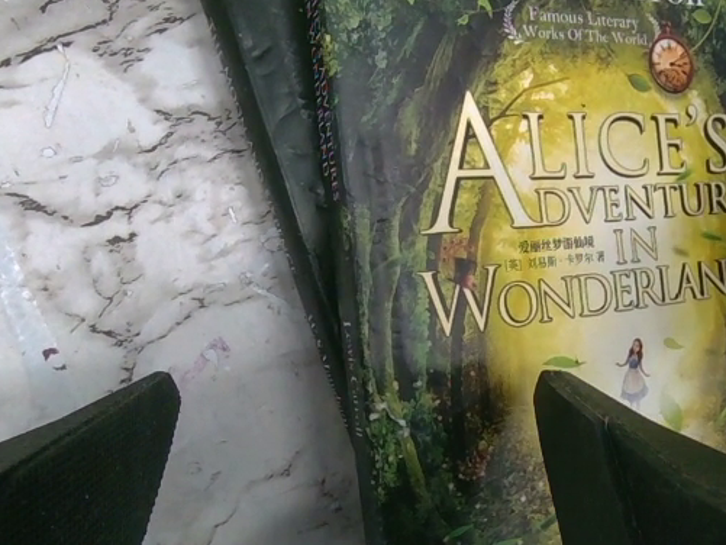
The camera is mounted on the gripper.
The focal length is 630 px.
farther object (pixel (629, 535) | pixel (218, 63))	Pixel (218, 63)
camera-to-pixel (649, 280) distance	0.175 m
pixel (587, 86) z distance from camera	0.172 m
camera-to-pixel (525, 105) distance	0.164 m
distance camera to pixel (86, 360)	0.150 m
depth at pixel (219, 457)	0.160 m
